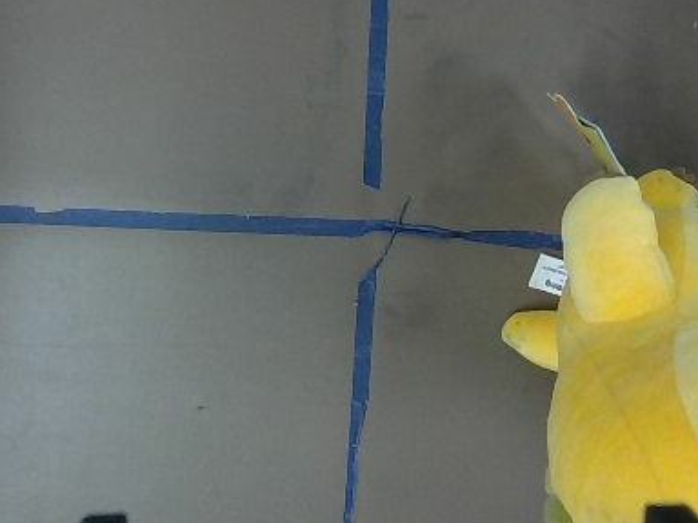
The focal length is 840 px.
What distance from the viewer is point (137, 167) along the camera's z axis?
459 millimetres

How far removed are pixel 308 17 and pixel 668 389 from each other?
26.9 cm

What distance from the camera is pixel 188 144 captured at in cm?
45.8

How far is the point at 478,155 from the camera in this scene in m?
0.466

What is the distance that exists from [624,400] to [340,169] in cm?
21.3

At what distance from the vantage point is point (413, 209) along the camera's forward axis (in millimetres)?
469

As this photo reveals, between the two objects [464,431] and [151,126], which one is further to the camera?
[464,431]

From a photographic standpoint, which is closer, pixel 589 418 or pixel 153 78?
pixel 589 418

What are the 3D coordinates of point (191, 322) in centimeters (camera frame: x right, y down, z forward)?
(-8.8, 3.4, 47.2)

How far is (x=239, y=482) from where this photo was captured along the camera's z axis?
487 millimetres

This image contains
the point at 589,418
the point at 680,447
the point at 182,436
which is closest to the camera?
the point at 680,447

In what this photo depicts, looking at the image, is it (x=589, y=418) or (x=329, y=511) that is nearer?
(x=589, y=418)

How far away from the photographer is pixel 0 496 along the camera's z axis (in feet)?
1.585

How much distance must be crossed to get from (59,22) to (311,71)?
13.9 centimetres

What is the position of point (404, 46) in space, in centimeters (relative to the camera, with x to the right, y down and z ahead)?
(3.0, -11.7, 45.5)

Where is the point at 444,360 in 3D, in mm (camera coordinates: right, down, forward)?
(54, 56, 482)

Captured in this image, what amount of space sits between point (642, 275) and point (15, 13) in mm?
344

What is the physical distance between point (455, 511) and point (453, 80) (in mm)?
245

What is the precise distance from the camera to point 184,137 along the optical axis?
0.458 m

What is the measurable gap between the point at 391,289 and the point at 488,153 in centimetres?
9.2

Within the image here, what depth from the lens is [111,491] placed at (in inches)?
19.09

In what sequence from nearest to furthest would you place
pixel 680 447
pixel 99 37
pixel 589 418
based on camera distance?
pixel 680 447, pixel 589 418, pixel 99 37

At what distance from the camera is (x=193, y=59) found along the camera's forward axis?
452 mm
